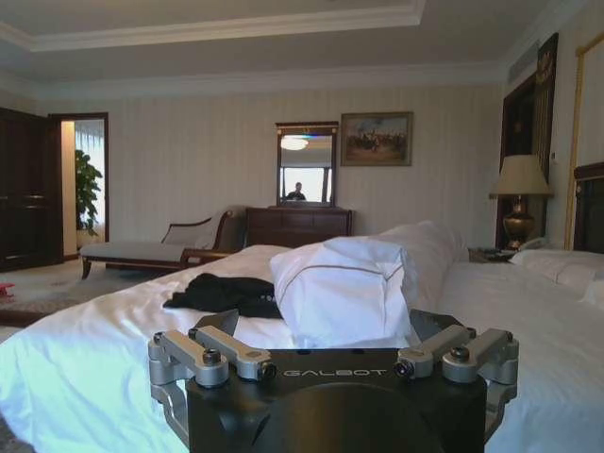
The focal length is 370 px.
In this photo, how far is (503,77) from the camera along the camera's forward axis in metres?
3.88

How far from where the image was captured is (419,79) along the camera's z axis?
13.320 feet

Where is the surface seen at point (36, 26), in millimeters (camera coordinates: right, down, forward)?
(-2559, -1947, 3556)

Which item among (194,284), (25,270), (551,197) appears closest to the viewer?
(194,284)

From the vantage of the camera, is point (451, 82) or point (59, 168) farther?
point (59, 168)

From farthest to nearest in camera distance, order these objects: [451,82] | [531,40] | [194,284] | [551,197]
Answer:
[451,82] > [531,40] > [551,197] > [194,284]

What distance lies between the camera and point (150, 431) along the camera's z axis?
75.4 cm

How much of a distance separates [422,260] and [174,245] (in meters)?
3.56

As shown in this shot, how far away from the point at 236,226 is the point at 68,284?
6.091ft

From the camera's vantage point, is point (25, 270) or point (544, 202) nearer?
point (544, 202)

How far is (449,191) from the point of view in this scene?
407.0cm

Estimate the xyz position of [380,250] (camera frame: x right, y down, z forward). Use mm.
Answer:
(172, 45, 826)

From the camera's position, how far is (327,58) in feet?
12.73

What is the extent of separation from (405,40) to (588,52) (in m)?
1.53

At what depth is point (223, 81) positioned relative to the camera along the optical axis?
4.47 meters

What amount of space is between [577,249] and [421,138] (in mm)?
2192

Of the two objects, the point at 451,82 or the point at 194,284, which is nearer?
the point at 194,284

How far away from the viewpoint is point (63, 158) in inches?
200.61

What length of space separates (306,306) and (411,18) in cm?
323.9

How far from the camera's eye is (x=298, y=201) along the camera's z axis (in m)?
4.37

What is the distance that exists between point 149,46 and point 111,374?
147.29 inches

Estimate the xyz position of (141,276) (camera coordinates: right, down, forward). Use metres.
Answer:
(-1.889, 0.548, 4.326)

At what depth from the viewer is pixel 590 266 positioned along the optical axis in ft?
5.23
